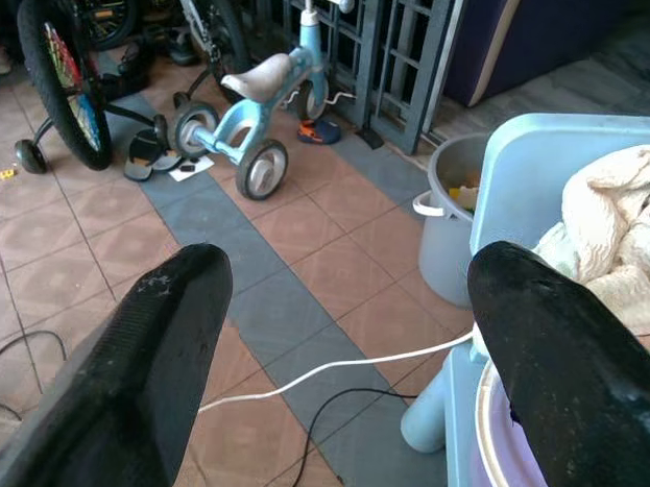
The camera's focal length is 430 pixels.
Query: So how far away from us is the tiled floor @ <302, 228> in this picture? Answer in cm. Just the number.
Result: 114.3
Query: So how far away from us is the spot at pixel <67, 88> in this picture? Answer in cm. Just the number.
Result: 112.3
Query: So how far away from us is the spot at pixel <27, 239> in this picture? Answer in cm. Just the number.
Result: 107.4
